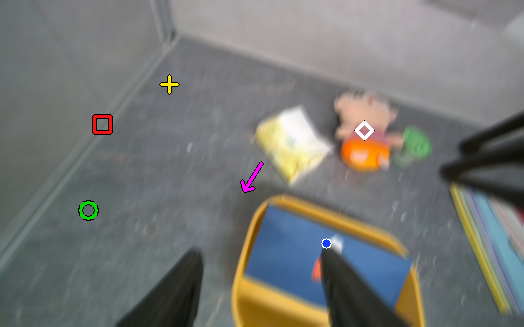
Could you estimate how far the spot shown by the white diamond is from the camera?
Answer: It's 37.7 centimetres away.
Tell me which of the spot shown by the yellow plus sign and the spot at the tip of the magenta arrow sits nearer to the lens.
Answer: the spot at the tip of the magenta arrow
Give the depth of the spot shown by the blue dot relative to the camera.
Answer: It's 25.9 centimetres away.
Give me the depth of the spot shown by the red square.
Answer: 40.5 centimetres, roughly.
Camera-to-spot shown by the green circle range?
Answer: That's 27.9 centimetres.
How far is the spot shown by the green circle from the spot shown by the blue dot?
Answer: The distance is about 35.7 centimetres.
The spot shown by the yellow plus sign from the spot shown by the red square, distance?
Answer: It comes to 16.5 centimetres.
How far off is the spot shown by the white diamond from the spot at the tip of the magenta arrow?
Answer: Straight line: 27.0 centimetres.
